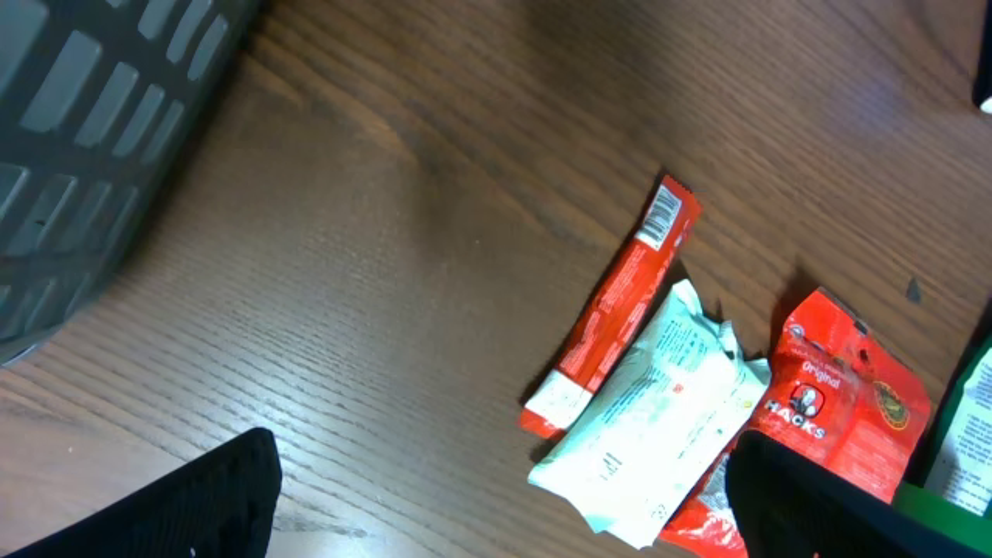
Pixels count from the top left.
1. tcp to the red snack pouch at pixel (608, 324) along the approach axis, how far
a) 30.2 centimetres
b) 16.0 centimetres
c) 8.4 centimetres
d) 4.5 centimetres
b
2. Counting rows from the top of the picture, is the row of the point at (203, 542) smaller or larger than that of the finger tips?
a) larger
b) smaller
a
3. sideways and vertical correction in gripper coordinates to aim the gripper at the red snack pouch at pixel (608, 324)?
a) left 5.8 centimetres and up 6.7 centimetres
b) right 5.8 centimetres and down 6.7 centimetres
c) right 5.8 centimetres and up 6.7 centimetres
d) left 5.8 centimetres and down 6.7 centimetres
b
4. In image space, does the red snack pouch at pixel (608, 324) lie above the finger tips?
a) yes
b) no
a
